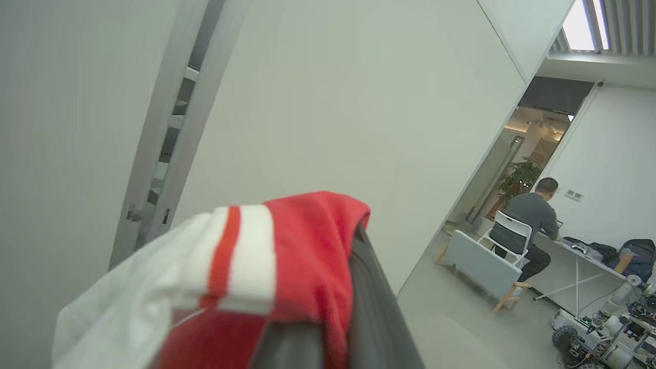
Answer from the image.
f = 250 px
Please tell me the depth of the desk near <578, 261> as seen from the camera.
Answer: 2.59 meters
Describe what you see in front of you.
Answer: A red and white piece of fabric is close to the camera, next to a dark gripper part, with a large pale panel behind it. Farther back on the right, someone with short dark hair sits at a white table, facing away. Some wheeled machinery is at the lower right, and the whole view is tilted.
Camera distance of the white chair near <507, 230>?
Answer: 2.51 meters
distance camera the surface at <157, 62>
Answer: 0.34 meters
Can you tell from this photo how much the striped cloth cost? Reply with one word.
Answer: No
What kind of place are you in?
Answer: You appear to be in an indoor workspace or office with white walls and a grey floor.
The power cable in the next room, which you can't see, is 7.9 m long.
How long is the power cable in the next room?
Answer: The power cable in the next room is 7.9 m long.
